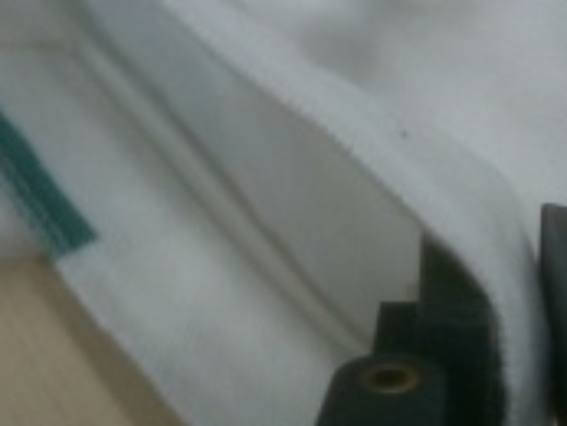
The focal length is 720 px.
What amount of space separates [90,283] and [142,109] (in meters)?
0.036

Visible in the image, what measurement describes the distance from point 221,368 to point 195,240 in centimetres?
2.4

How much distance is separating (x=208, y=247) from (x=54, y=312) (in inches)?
1.18

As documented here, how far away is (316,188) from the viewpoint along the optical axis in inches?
4.89

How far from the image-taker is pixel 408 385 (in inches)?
2.67

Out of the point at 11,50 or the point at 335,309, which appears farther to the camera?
the point at 11,50

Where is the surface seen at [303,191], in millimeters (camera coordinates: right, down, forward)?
(4, -4, 125)

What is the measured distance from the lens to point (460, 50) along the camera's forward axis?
15.1cm

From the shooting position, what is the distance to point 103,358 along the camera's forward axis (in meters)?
0.128

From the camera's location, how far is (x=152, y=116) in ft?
0.458

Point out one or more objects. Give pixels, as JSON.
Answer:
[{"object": "folded white hem", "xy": [473, 194]}]

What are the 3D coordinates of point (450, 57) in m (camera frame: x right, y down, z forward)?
(0.036, -0.034, 0.151)

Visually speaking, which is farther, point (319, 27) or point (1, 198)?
point (319, 27)

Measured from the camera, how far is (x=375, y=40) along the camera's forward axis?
0.153 m

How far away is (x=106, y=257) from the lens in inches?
4.92

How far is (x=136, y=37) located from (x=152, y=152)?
23mm

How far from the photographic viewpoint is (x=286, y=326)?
0.396 feet
